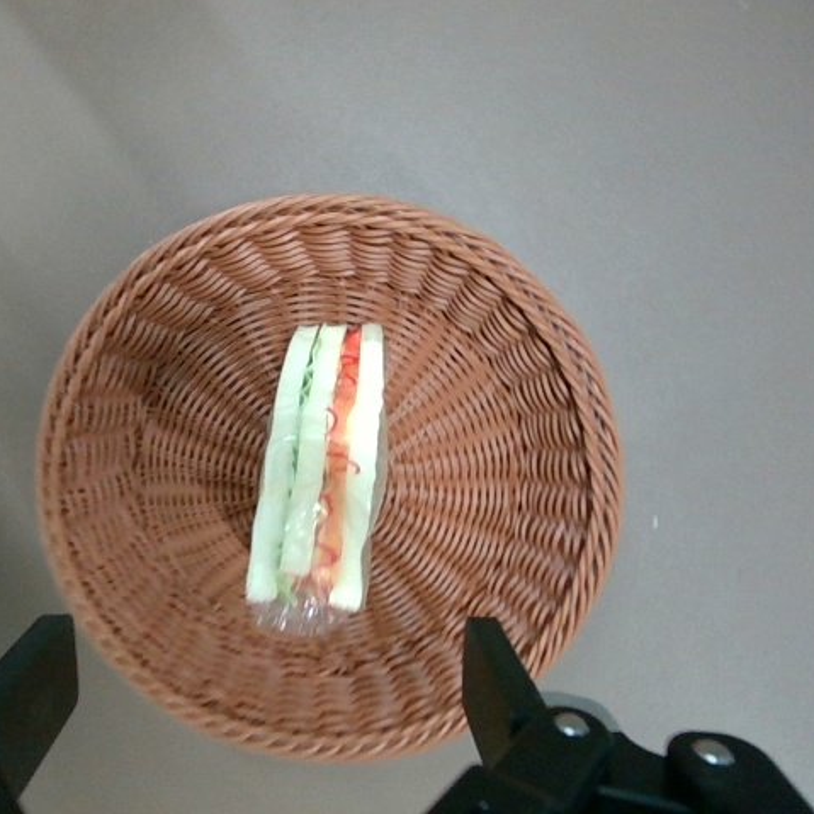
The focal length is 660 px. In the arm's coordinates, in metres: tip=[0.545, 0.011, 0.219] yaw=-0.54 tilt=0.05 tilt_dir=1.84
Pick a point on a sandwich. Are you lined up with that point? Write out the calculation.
Sandwich: pixel (323, 466)
Going straight down, the gripper lands at: (302, 506)
Error right in the image ≈ 0.009 m
Error up in the image ≈ 0.015 m
Image right, in the arm's axes = (cos(yaw), sin(yaw)) = (cos(-0.54), sin(-0.54)) = (0.858, -0.514)
Image up, in the arm's axes = (-sin(yaw), cos(yaw)) = (0.514, 0.858)
Move = error right × image right + error up × image up = 0.009 × (0.858, -0.514) + 0.015 × (0.514, 0.858) = (0.015, 0.008) m
Goal = tip + move = (0.545, 0.011) + (0.015, 0.008) = (0.560, 0.019) m
Length of the move = √(0.015² + 0.008²) = 0.017 m
Lined up (within 0.02 m)? 0.017 < 0.02, so yes
